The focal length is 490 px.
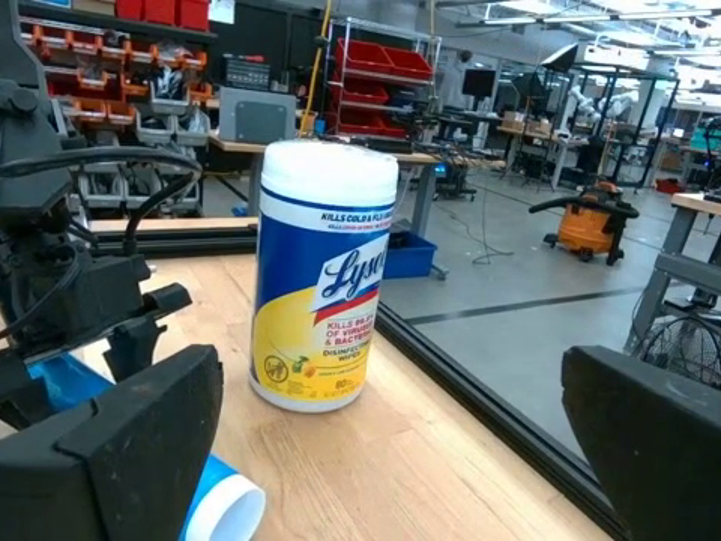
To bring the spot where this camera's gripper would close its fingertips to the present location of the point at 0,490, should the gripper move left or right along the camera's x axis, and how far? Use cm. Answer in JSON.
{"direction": "left", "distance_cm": 4.1}

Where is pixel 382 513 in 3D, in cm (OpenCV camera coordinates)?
(1.4, 16.1, 32.0)

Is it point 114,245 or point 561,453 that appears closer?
point 561,453

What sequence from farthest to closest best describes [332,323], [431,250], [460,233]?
[460,233] → [431,250] → [332,323]

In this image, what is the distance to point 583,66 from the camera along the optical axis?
5.278 m

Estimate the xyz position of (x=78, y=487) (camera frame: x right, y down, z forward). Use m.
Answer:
(-0.033, 0.026, 0.055)

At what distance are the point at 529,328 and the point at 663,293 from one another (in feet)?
2.169

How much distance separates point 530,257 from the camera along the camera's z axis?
12.034ft

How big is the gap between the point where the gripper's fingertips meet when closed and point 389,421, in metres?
0.321

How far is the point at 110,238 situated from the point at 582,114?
5697 mm

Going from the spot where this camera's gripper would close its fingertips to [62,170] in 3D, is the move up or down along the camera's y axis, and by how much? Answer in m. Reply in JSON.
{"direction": "up", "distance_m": 0.072}

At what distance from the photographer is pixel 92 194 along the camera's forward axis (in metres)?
1.996

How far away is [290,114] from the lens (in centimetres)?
228.7

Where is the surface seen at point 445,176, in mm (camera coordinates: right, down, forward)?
(875, -970, 5031)

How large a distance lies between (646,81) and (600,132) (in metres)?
0.726

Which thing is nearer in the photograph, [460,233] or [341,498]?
[341,498]

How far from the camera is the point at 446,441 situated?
0.397 meters

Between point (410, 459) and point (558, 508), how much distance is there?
0.356 feet

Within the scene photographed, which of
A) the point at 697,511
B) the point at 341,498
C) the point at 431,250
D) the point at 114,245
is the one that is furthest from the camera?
the point at 431,250

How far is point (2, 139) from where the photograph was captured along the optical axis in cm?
24.2

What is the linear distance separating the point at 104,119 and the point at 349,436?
198.0 cm

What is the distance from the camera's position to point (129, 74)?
6.370 feet

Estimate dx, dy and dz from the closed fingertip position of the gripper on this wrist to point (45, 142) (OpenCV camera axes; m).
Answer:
(-0.177, -0.088, 0.145)

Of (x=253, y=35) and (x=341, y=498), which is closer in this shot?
(x=341, y=498)

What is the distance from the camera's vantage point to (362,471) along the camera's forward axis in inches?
13.89

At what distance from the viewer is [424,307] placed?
2596 mm
